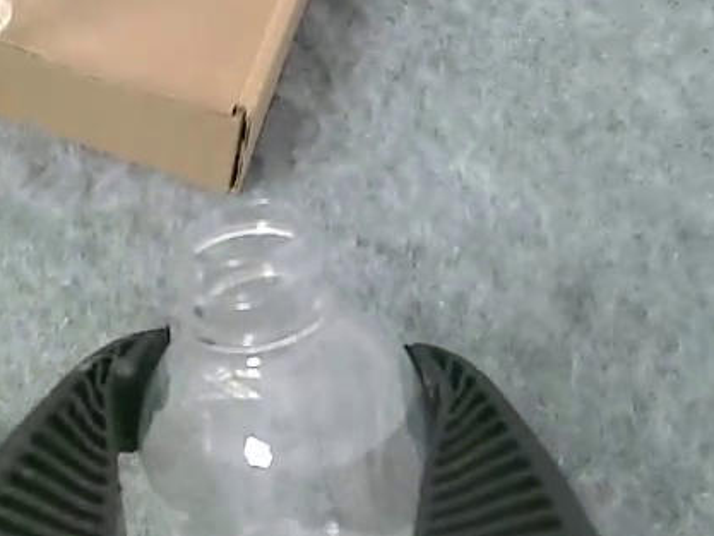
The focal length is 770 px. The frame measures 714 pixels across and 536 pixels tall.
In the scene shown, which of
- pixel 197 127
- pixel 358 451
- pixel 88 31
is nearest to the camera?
pixel 358 451

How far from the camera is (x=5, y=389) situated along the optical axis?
0.682 ft

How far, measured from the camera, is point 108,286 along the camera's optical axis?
0.724ft

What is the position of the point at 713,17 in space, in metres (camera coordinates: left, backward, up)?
(-0.131, -0.289, 0.092)

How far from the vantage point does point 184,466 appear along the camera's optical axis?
0.121m

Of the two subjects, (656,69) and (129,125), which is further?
(656,69)

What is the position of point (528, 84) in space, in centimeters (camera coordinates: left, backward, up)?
(-5.9, -26.6, 6.3)

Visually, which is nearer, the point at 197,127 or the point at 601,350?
the point at 197,127

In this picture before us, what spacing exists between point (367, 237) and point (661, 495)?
11.5 cm

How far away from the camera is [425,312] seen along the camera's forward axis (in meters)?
0.237

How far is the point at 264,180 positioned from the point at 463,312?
0.074m

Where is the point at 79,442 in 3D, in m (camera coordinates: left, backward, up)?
(0.038, -0.104, -0.024)

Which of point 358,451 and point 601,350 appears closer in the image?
point 358,451

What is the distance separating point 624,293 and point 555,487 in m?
0.167

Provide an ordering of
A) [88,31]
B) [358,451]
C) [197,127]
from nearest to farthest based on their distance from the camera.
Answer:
[358,451] → [197,127] → [88,31]

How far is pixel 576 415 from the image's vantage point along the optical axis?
23.8 centimetres

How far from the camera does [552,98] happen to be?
0.875 ft

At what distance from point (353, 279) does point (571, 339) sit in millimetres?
70

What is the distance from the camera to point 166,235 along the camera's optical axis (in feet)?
0.748

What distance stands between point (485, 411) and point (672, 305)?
6.42 inches

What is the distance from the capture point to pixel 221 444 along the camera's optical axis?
119 millimetres

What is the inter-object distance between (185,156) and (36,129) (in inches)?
2.03

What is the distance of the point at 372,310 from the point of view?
23.4 cm
